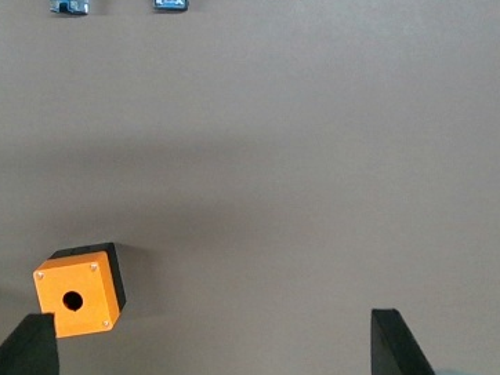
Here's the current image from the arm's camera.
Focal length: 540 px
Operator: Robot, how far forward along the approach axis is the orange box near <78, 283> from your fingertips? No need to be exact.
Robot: 15 inches.
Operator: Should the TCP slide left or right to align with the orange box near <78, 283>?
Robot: Left.
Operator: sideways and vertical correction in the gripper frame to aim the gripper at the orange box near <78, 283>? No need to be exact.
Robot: 7 inches left, 6 inches down.
